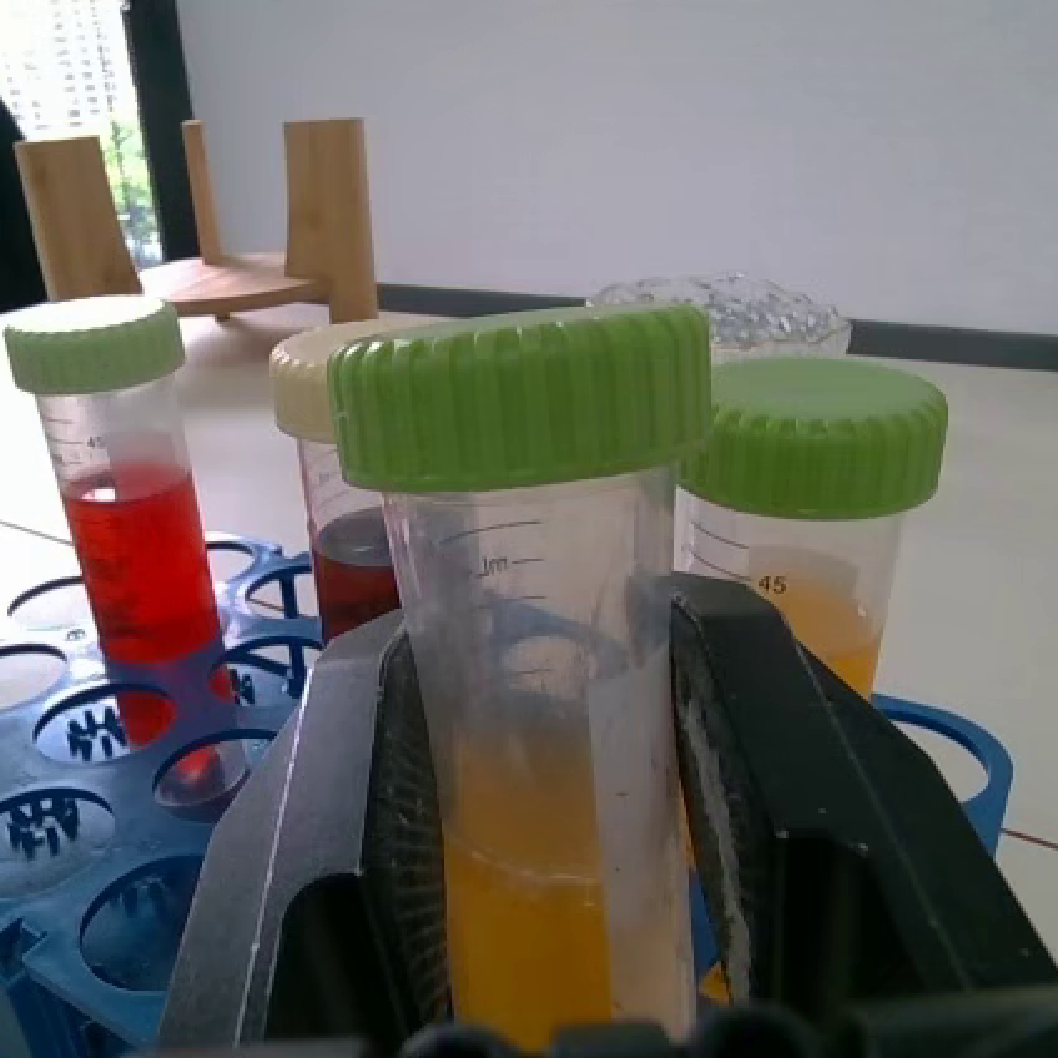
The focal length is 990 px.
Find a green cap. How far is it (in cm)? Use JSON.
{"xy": [83, 348], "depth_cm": 18.2}
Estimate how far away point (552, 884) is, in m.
0.092
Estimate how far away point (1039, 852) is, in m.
0.216
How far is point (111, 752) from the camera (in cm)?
20.0
